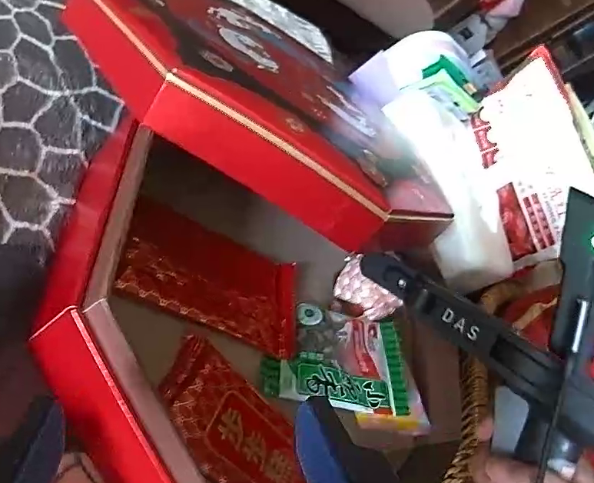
Distance of the red box seen at [98, 283] from the lens?
around 0.143 metres
Distance of pixel [273, 164] from the lens?
around 0.190 metres
Distance of pixel [46, 408] from the lens?
around 0.094 metres
Distance of pixel [401, 361] from the lens?
around 0.299 metres
Distance of pixel [368, 205] from the lens?
around 0.202 metres
